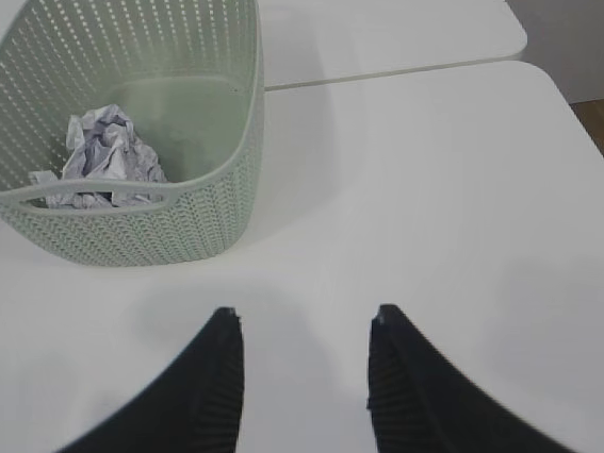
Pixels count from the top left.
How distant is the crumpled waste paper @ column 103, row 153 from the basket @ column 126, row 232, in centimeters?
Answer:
They're about 7.9 centimeters apart.
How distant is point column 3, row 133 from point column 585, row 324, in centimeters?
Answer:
They're about 34.9 centimeters apart.
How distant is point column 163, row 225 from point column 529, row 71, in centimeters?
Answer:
They're about 31.8 centimeters apart.
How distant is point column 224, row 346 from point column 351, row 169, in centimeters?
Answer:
They're about 28.1 centimeters apart.
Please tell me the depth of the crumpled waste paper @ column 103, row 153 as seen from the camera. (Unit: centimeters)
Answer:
It's roughly 32.9 centimeters from the lens.
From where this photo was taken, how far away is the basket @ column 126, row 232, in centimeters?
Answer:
27.6 centimeters.
